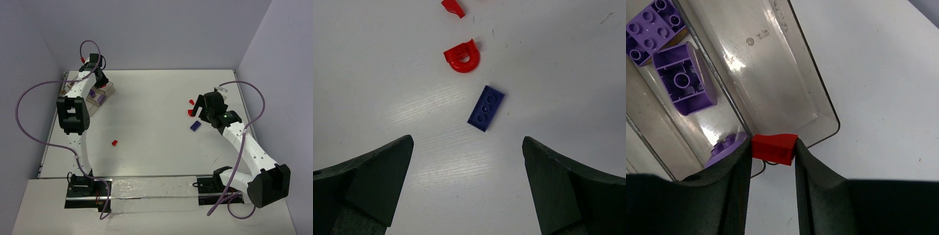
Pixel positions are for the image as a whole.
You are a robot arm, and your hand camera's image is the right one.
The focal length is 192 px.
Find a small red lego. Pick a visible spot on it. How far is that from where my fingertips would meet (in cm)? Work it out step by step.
Where the fingertips would meet: at (774, 141), depth ≈ 14.9 cm
Small red lego: at (774, 148), depth ≈ 13.5 cm
Forward = object depth − fingertip depth = 13.5 − 14.9 = -1.4 cm
Right of the fingertips ≈ 0.1 cm
Down from the fingertips ≈ 0.3 cm
Total distance = √(forward² + right² + down²) = √((-1.4)² + 0.1² + 0.3²) = 1.4 cm
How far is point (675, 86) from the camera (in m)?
0.168
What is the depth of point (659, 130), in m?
0.211
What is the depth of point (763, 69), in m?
0.212
